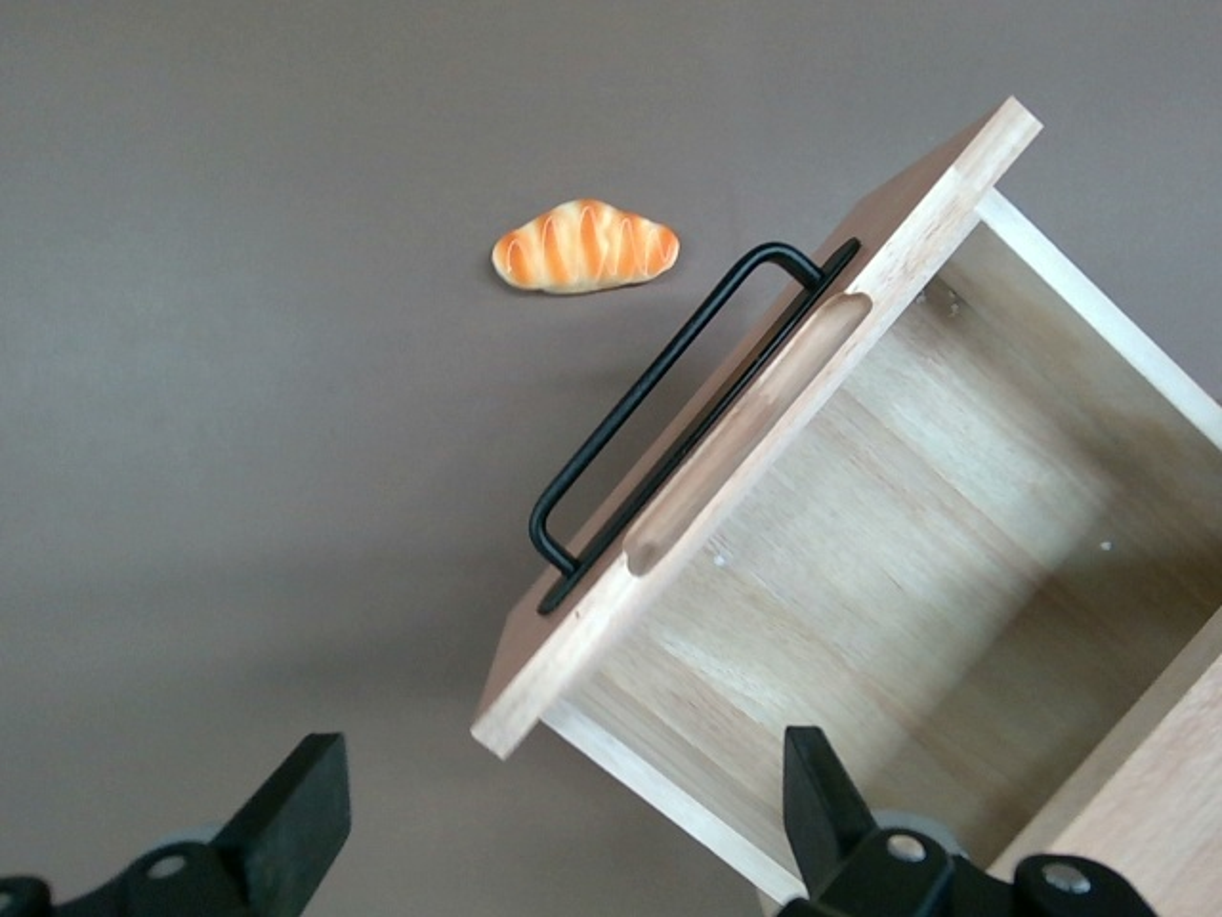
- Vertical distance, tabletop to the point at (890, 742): 20.0 centimeters
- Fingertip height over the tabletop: 40.7 centimeters
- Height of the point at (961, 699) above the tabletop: 19.8 centimeters
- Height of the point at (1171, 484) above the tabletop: 21.1 centimeters
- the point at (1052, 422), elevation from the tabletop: 19.6 centimeters
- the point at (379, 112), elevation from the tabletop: 0.0 centimeters
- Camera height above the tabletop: 56.5 centimeters
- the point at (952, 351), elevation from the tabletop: 19.6 centimeters
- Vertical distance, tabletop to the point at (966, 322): 19.8 centimeters
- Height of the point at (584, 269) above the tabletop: 3.0 centimeters
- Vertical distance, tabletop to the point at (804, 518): 19.6 centimeters
